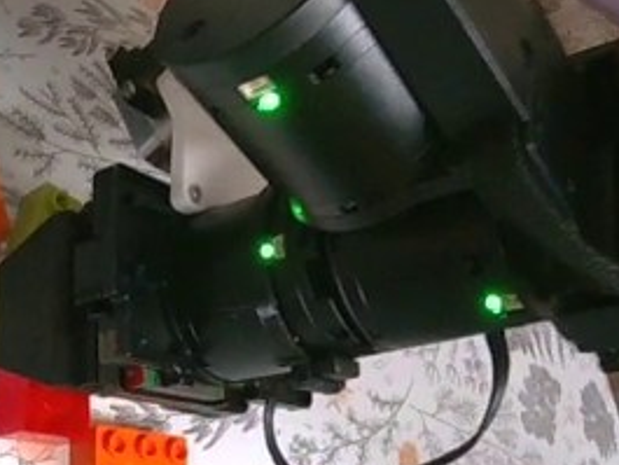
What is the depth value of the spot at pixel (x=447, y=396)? The camera sees the spot at pixel (x=447, y=396) at a depth of 586 mm.
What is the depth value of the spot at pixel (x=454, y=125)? The camera sees the spot at pixel (x=454, y=125) at a depth of 204 mm.
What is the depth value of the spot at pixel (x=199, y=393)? The camera sees the spot at pixel (x=199, y=393) at a depth of 291 mm.
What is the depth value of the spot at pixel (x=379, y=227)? The camera sees the spot at pixel (x=379, y=227) at a depth of 239 mm.
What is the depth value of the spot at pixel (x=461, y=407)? The camera sees the spot at pixel (x=461, y=407) at a depth of 594 mm.
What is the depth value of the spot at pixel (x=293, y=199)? The camera sees the spot at pixel (x=293, y=199) at a depth of 225 mm.
